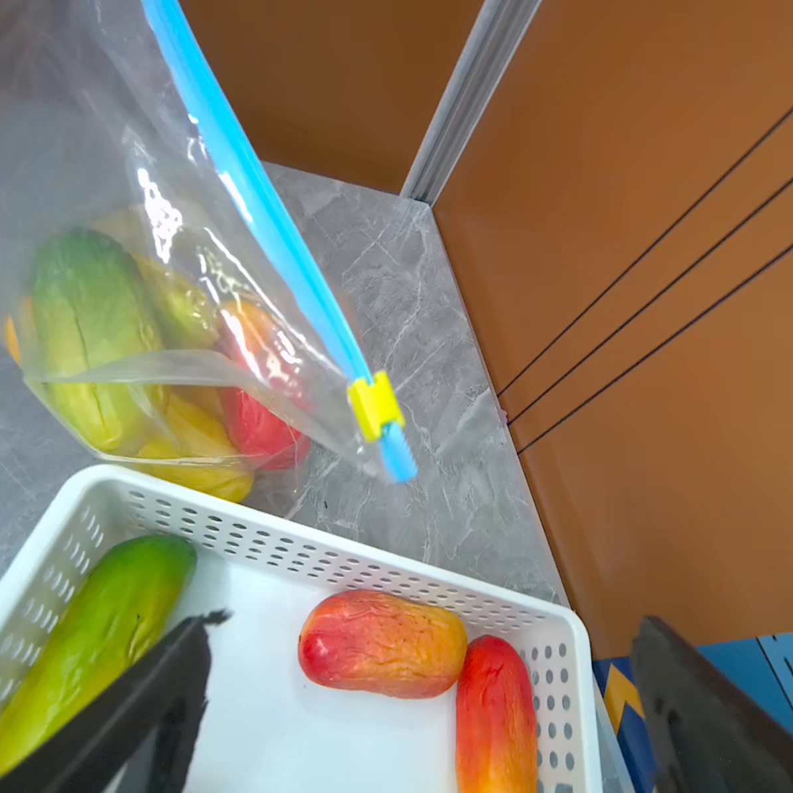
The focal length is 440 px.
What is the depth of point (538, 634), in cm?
33.9
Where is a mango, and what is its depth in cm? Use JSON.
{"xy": [375, 642], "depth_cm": 28.7}
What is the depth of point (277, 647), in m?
0.304
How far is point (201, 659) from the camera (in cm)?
9.3
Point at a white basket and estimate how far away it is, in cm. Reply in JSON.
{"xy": [300, 736], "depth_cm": 28.5}
